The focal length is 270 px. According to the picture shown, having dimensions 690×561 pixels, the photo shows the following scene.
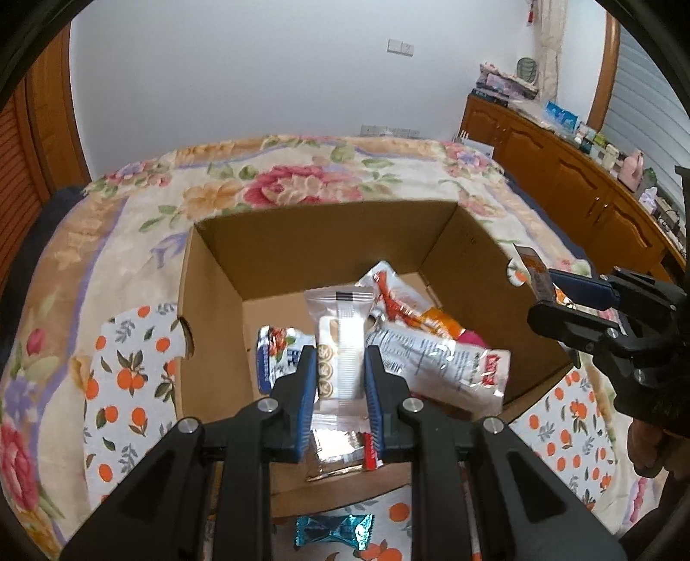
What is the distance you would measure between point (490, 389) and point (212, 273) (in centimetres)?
29.5

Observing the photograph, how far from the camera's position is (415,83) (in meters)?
1.27

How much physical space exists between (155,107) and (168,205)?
1.12 m

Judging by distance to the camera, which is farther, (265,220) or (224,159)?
(224,159)

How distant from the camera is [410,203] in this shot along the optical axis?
0.28 meters

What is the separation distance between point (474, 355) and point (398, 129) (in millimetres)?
1712

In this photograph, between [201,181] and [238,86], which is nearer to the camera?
[201,181]

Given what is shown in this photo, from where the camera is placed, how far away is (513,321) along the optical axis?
23.9cm

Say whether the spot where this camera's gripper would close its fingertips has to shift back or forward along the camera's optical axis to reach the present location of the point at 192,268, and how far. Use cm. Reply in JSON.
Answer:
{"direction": "forward", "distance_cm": 6.1}

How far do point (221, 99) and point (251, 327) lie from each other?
143.1 centimetres

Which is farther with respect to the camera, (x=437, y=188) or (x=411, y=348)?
(x=437, y=188)

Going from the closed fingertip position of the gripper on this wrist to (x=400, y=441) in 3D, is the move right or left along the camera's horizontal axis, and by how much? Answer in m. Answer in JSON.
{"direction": "right", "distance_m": 0.017}

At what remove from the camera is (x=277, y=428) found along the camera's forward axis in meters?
0.07

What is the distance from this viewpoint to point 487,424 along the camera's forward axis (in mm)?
65

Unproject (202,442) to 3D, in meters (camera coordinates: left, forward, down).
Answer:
(0.042, 0.062, 0.047)

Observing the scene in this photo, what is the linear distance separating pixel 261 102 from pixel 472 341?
153.3 centimetres

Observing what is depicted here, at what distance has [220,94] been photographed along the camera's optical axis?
104.5 centimetres

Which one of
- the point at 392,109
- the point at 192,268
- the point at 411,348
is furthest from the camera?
the point at 392,109

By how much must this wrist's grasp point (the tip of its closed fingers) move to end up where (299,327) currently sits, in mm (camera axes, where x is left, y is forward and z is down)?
(50, 173, 12)

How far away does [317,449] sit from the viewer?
20.1 cm

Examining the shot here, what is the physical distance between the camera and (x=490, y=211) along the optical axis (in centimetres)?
61.3

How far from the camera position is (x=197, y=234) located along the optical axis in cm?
21.8

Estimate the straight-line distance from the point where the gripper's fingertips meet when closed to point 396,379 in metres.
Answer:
0.04

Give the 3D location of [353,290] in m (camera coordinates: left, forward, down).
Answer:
(-0.005, 0.135, 0.002)

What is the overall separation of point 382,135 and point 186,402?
5.915 ft

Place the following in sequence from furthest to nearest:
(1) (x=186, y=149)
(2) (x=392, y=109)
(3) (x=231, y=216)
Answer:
1. (2) (x=392, y=109)
2. (1) (x=186, y=149)
3. (3) (x=231, y=216)

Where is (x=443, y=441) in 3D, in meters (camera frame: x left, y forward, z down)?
(-0.028, 0.061, 0.043)
